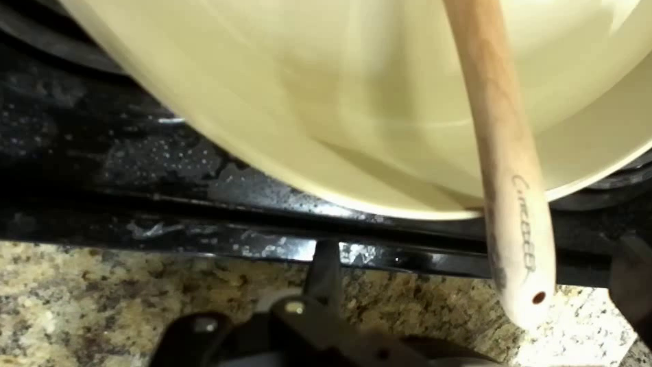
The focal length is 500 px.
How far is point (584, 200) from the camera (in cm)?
30.3
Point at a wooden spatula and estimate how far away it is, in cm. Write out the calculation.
Pixel: (496, 111)
Endpoints: (477, 145), (531, 134)
Span in pixels = √((531 − 477)² + (145 − 134)²) = 55 px
Real span ≈ 1.7 cm
Depth = focal length × real span ÷ span in pixels = 500 × 1.7 ÷ 55 = 15.5 cm
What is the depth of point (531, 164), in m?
0.158
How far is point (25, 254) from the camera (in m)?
0.238
